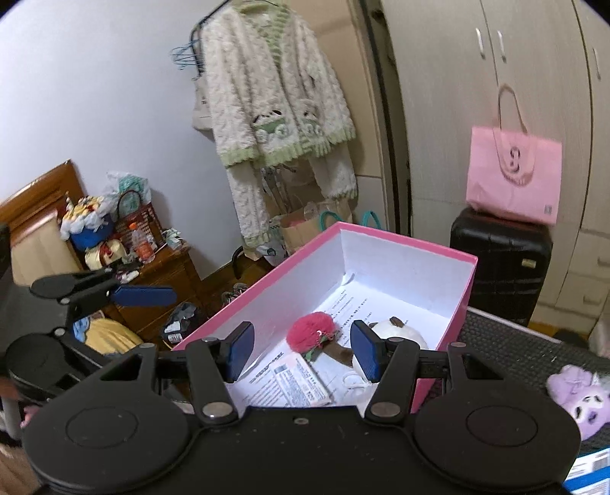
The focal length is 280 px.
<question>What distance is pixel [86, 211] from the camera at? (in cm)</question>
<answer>88.1 cm</answer>
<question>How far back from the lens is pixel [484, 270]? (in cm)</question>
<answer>75.4 cm</answer>
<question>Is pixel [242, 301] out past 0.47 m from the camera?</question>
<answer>no</answer>
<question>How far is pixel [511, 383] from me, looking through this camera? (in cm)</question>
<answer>5.4 cm</answer>
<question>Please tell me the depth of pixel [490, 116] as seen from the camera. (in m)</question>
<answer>0.668 m</answer>
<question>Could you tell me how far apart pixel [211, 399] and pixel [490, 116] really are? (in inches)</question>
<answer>39.8 in</answer>
